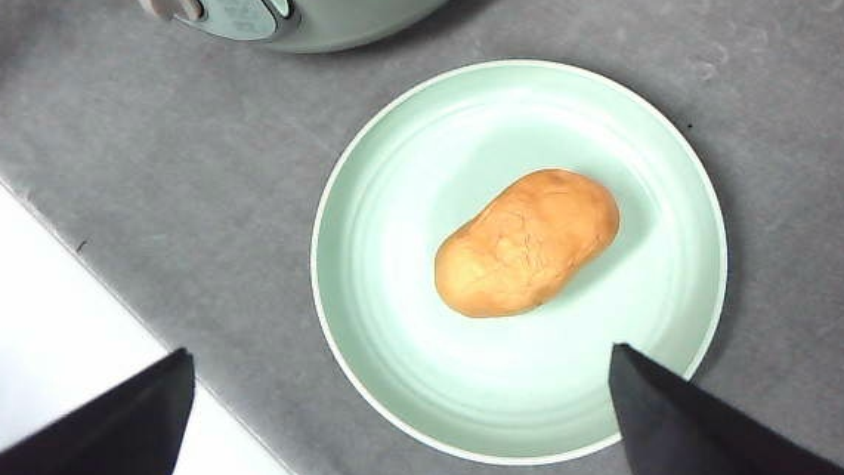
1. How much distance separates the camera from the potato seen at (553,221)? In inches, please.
Somewhere near 11.7 in.
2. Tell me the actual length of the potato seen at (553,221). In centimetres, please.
around 8.7 cm
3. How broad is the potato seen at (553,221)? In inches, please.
About 1.9 in, judging by the image.
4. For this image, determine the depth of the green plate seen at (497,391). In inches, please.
The camera is 13.0 in from the green plate seen at (497,391).
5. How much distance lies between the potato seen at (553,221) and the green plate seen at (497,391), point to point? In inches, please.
It's about 3.6 in.
